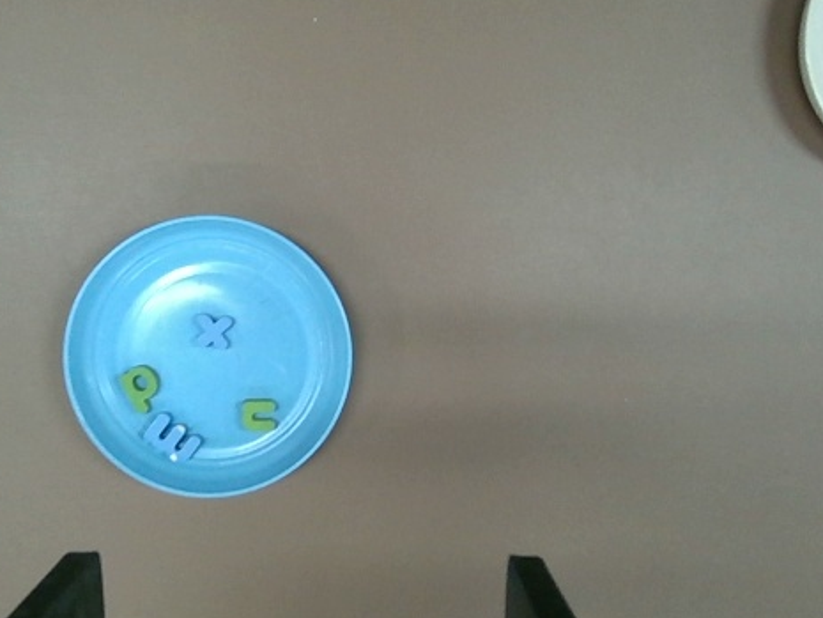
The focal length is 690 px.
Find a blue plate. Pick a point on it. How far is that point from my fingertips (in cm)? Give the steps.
Where the fingertips would meet: at (304, 594), depth ≈ 16.4 cm
Blue plate: at (209, 346), depth ≈ 49.9 cm
Forward = object depth − fingertip depth = 49.9 − 16.4 = 33.5 cm
Right of the fingertips ≈ -8.9 cm
Down from the fingertips ≈ -5.4 cm
Total distance = √(forward² + right² + down²) = √(33.5² + (-8.9)² + (-5.4)²) = 35.1 cm
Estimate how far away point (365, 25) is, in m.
0.493
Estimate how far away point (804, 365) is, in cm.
56.5
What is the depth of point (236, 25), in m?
0.482
